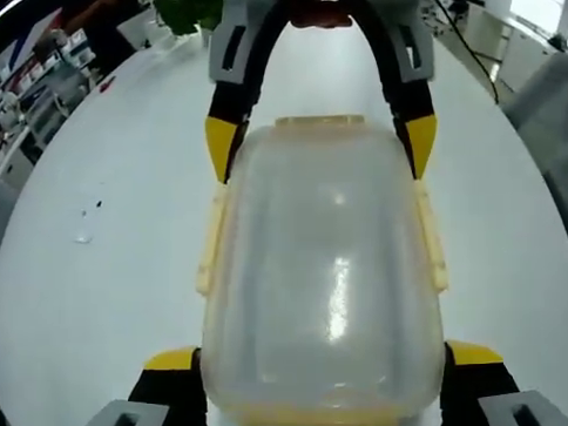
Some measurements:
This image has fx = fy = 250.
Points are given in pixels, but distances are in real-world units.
How far is the spot at (457, 110) to the spot at (236, 296)? A rough figure will do. About 36 cm.
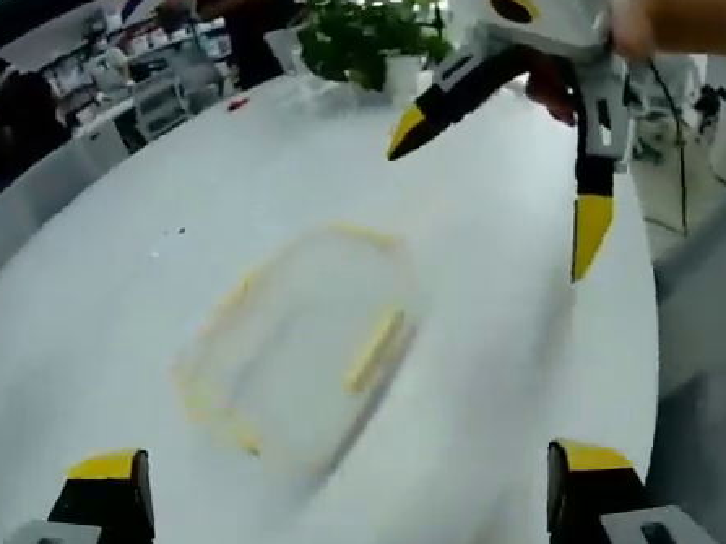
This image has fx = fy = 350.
How far is the spot at (168, 215) to the spot at (608, 364)? A rough figure will do. About 61 cm.
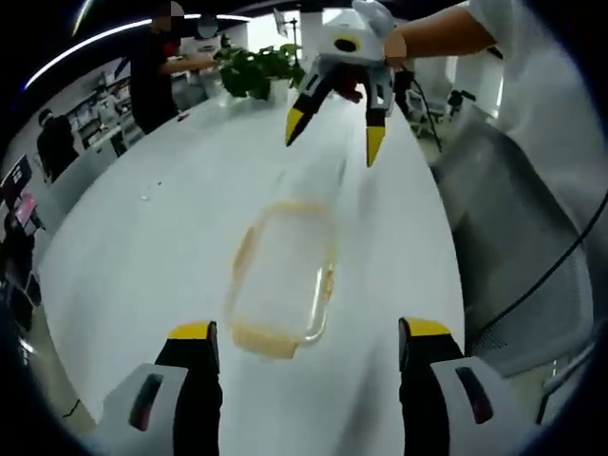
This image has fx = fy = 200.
How far is the spot at (378, 334) to the spot at (406, 240)? A rough figure will do. About 14 cm.
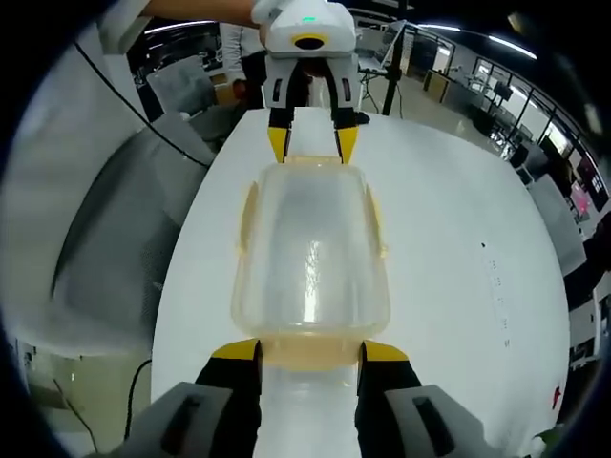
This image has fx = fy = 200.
How far is the spot at (155, 344) to the spot at (410, 175)? A rough figure will do. About 58 cm.
